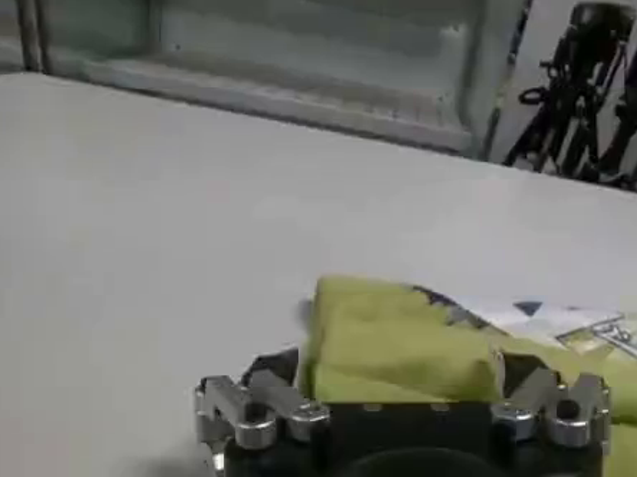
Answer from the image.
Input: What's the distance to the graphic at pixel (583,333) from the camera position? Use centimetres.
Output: 27.5
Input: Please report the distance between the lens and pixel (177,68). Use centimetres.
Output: 125.6
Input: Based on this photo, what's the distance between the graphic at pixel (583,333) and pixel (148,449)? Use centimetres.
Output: 24.5
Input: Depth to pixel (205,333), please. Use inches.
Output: 9.9
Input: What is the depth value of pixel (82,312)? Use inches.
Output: 10.0
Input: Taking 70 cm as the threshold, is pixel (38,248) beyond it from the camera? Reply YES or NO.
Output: NO
